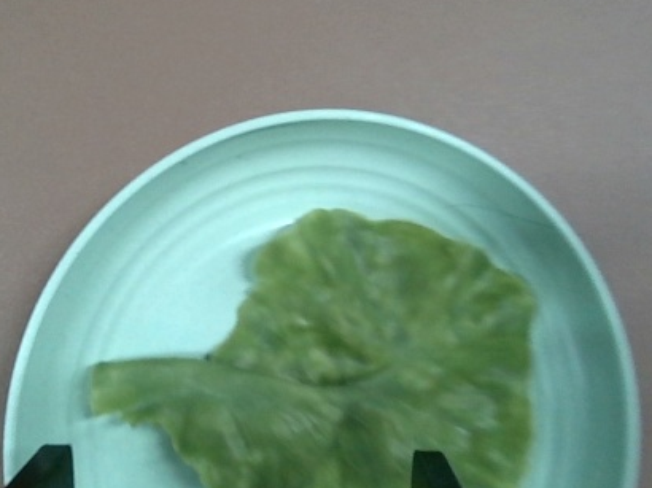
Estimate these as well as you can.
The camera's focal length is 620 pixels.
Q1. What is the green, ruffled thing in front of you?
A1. It looks like a lettuce leaf.

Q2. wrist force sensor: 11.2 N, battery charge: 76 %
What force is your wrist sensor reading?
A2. 11.2 N

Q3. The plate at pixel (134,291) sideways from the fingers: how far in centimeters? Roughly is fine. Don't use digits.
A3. left four centimetres

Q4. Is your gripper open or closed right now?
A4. It's open.

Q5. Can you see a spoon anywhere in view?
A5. No, I can't see a spoon.

